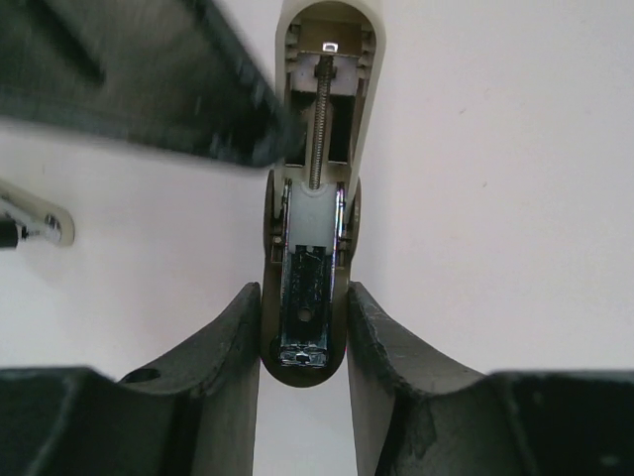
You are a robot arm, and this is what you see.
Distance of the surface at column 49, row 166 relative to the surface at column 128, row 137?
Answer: Roughly 39.7 centimeters
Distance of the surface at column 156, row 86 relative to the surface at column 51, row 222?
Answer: Roughly 39.3 centimeters
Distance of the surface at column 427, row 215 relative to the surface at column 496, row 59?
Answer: Roughly 8.1 centimeters
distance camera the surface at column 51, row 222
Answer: Roughly 39.7 centimeters
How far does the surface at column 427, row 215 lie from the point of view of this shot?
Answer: Roughly 22.7 centimeters
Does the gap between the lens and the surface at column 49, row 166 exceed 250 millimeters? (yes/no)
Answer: Yes
